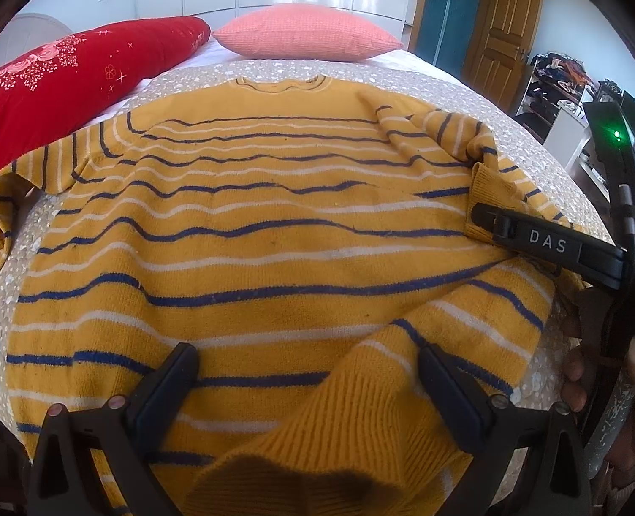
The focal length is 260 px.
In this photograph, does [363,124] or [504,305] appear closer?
[504,305]

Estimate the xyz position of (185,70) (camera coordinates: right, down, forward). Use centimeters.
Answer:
(-25.9, -38.4, 37.6)

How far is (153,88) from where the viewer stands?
32.1cm

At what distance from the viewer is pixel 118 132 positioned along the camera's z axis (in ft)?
0.689

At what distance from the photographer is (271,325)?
10.0 centimetres

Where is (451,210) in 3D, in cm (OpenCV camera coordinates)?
(8.8, -3.2, 15.4)

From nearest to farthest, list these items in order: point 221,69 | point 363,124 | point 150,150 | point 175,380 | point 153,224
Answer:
1. point 175,380
2. point 153,224
3. point 150,150
4. point 363,124
5. point 221,69

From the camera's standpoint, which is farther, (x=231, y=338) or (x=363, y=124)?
(x=363, y=124)

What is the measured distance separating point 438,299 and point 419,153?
0.139 m

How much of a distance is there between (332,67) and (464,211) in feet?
1.327

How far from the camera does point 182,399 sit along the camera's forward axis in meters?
0.073

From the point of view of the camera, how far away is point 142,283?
0.320 ft

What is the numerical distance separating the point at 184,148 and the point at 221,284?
147 millimetres

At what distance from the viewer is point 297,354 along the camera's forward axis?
0.311 feet

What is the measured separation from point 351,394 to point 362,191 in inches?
4.70

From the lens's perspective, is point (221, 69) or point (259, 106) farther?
point (221, 69)

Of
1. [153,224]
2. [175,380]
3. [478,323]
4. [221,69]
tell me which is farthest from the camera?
[221,69]

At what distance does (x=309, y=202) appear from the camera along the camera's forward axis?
0.486 ft

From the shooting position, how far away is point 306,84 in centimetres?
30.8

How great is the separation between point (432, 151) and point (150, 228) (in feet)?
0.731

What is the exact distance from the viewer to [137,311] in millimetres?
85

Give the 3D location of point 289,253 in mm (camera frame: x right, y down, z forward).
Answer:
(-13, -2, 123)

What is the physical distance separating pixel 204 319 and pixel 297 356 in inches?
1.59
